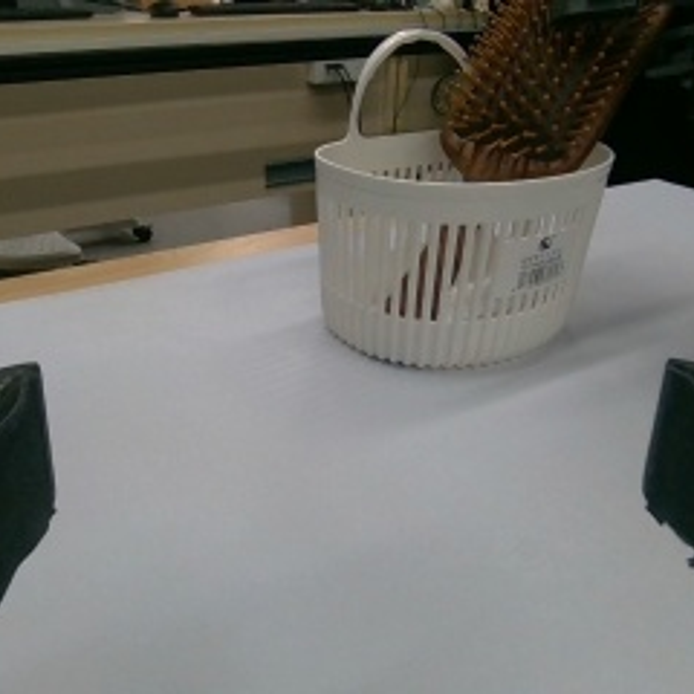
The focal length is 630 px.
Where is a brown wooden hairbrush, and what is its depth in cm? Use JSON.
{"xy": [542, 85], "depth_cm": 32.5}
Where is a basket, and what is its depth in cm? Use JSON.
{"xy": [452, 255], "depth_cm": 29.7}
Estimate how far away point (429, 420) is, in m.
0.295
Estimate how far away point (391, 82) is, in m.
1.568
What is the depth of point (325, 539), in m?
0.233
